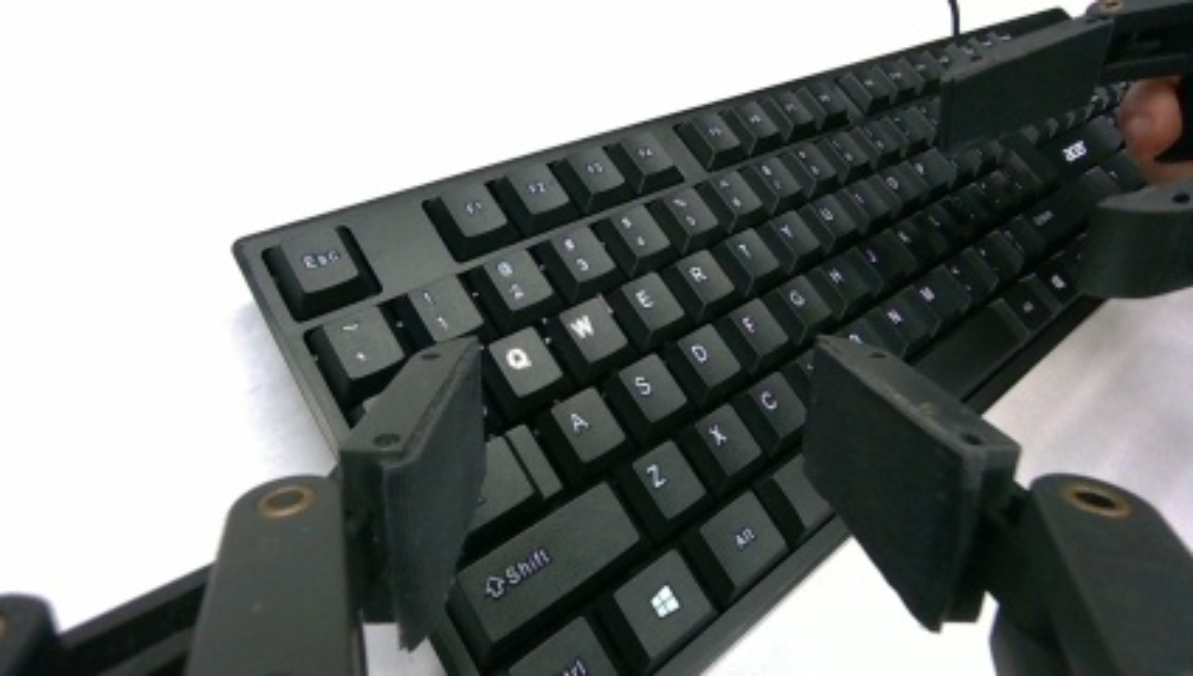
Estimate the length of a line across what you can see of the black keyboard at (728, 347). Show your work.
Real span ≈ 13.6 cm
Edges: (663, 119), (796, 582)
Span in the image = √((796 - 663)² + (582 - 119)²) = 482 px
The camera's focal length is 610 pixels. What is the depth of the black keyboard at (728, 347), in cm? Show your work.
Distance from the camera = focal length × real span / span in the image = 610 × 13.6 / 482 = 17.2 cm
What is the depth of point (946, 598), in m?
0.068
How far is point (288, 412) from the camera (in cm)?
13.6
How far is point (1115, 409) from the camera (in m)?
0.221
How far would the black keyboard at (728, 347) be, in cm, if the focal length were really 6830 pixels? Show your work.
Distance from the camera = focal length × real span / span in the image = 6830 × 13.6 / 482 = 192.7 cm
